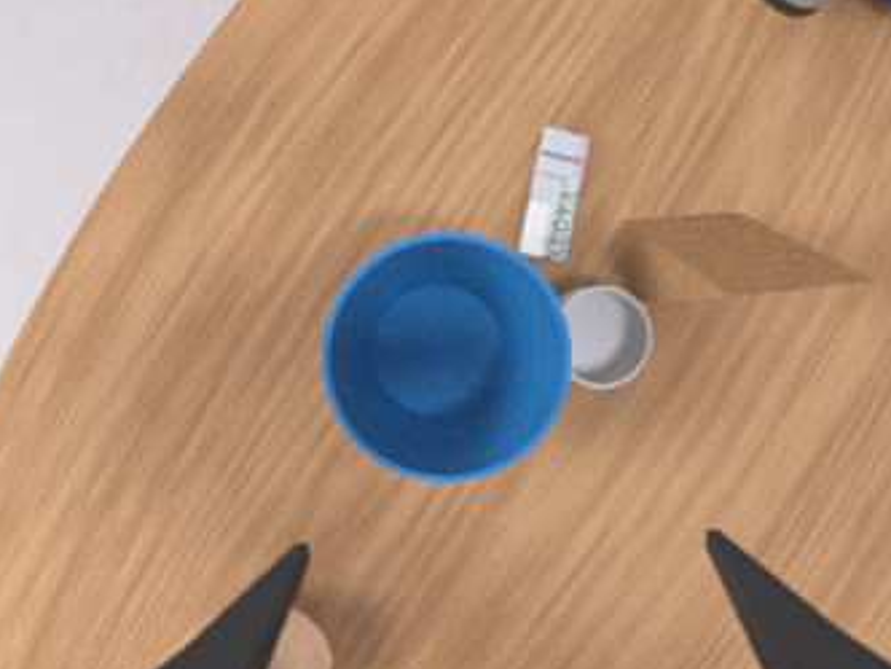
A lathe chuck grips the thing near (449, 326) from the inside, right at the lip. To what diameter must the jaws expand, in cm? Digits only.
8.9
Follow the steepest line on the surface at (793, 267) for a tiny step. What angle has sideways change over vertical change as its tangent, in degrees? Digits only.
20
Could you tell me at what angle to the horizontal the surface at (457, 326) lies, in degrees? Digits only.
0
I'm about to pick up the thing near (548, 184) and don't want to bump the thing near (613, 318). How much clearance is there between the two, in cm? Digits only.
1.4
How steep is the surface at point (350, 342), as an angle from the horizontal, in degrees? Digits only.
78
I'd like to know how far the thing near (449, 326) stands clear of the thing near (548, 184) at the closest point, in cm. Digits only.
2.3
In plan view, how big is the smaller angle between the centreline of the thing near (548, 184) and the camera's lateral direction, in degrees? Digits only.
78
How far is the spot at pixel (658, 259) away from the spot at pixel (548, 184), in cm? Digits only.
6.5
